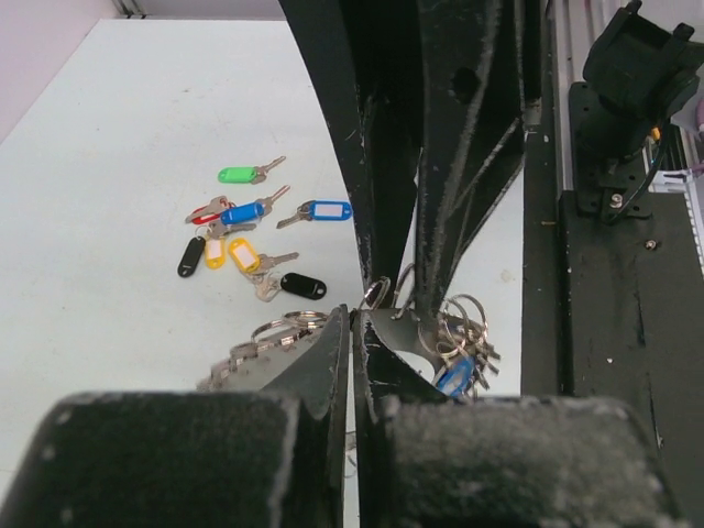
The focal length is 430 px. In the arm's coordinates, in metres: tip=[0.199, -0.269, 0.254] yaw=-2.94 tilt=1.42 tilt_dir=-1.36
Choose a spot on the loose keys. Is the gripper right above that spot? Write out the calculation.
Loose keys: at (243, 256)
Going straight down, the gripper lands at: (389, 437)
Error right in the picture ~ -0.145 m
Error up in the picture ~ 0.184 m
Picture right, in the arm's axes = (cos(yaw), sin(yaw)) = (cos(-2.94), sin(-2.94)) = (-0.980, -0.200)
Picture up, in the arm's axes = (-sin(yaw), cos(yaw)) = (0.200, -0.980)
Move = error right * picture right + error up * picture up = -0.145 * (-0.980, -0.200) + 0.184 * (0.200, -0.980) = (0.179, -0.151) m
Target = tip + move = (0.199, -0.269) + (0.179, -0.151) = (0.378, -0.420) m
Distance to move = sqrt(0.179**2 + (-0.151)**2) = 0.234 m
Lined up (within 0.02 m)? 0.234 >= 0.02, so no
